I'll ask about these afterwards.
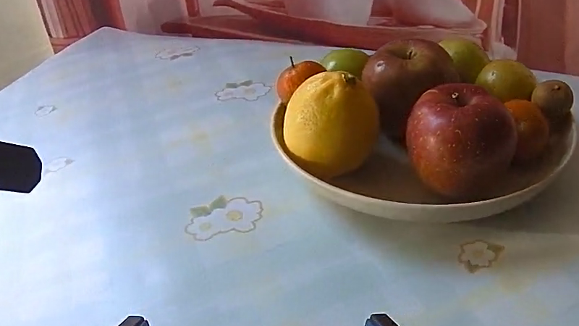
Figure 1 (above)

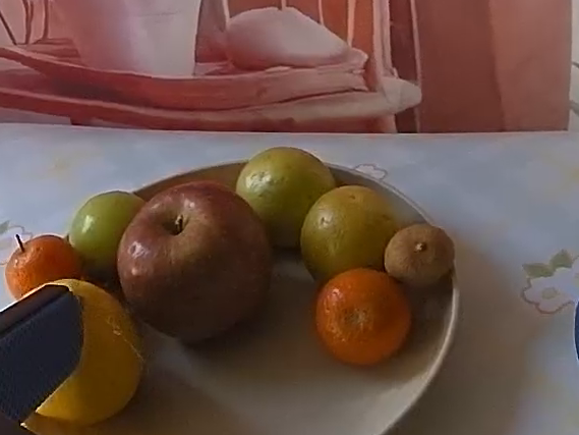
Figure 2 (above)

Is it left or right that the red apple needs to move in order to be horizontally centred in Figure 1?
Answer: left
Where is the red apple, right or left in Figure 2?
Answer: left
